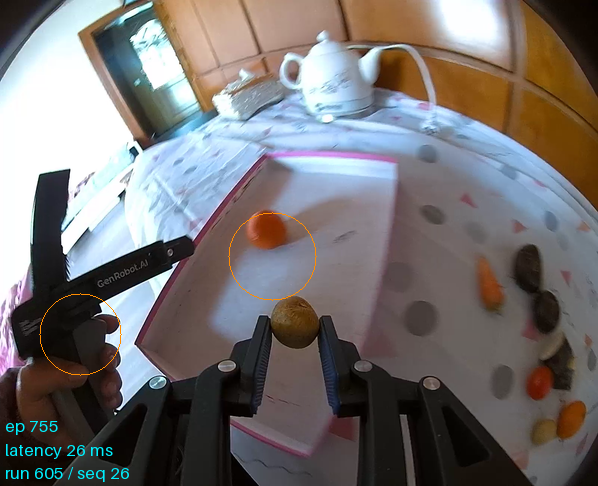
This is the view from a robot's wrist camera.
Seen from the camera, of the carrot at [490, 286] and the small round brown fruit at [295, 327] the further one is the carrot.
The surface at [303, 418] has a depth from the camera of 14.1 cm.
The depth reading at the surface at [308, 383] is 15.6 cm.
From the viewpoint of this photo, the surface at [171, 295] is 21.3 cm away.
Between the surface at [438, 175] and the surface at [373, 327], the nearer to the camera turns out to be the surface at [373, 327].
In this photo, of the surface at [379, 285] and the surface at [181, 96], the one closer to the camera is the surface at [379, 285].
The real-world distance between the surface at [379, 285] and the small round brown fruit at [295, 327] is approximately 11.0 cm.
